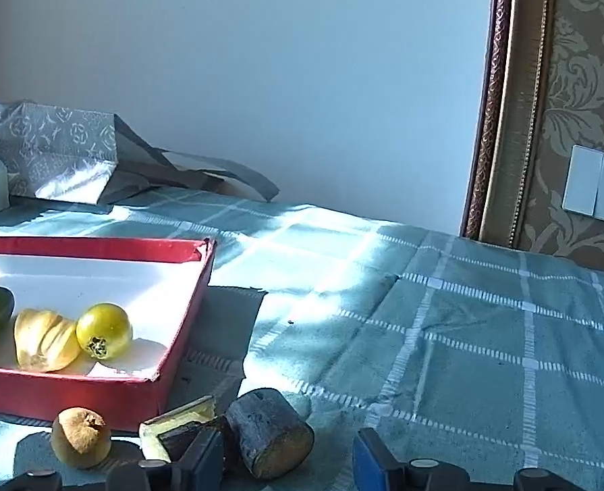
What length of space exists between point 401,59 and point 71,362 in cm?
63.3

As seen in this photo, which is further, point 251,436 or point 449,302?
point 449,302

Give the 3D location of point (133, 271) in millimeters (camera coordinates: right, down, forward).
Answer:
(-137, 19, 397)

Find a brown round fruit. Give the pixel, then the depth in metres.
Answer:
[80, 436], 0.198 metres

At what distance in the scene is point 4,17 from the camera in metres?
0.97

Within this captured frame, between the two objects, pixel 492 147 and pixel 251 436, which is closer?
pixel 251 436

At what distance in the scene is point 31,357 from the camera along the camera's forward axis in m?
0.26

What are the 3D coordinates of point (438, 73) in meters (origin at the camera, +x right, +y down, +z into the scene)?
(0.201, -0.260, 0.705)

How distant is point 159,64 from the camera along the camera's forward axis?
86.9 cm

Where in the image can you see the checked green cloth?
[495,356]

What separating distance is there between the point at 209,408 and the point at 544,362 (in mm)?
255

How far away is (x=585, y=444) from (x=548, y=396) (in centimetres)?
5.1

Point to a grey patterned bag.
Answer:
(49, 153)

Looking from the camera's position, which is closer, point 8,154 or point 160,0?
point 8,154

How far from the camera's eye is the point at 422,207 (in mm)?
765

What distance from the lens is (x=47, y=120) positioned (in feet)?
1.98

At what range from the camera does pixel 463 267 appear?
51.1cm

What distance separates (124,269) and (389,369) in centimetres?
22.6

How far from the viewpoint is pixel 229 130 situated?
85.3 cm

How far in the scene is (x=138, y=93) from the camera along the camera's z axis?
899mm
